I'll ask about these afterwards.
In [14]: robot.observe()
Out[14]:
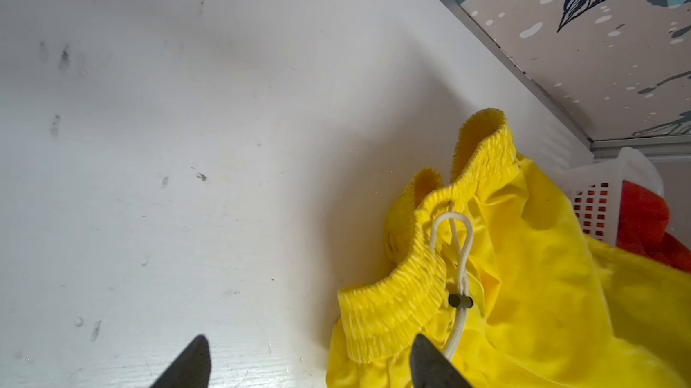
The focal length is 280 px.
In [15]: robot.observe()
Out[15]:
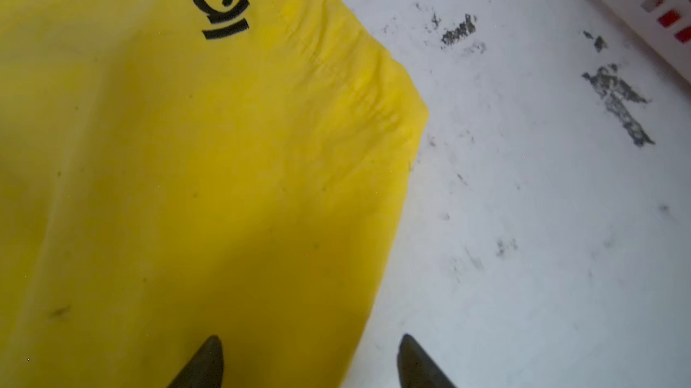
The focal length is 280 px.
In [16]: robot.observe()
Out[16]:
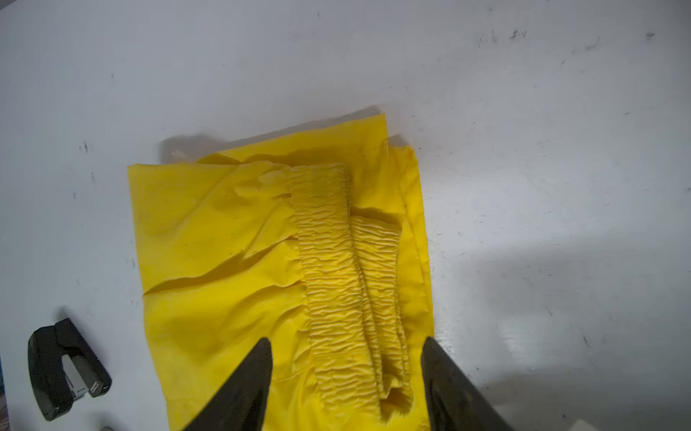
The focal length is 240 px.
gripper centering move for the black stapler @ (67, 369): 0.328 m left; 0.201 m down.
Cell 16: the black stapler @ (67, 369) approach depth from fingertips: 0.122 m.
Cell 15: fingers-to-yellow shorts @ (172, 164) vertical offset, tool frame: 0.042 m up.
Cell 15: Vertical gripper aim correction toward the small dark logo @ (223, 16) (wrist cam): Up.
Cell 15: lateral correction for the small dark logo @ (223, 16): Left.
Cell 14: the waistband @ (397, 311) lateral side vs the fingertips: Right.
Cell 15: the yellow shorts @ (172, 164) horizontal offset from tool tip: 0.060 m left.
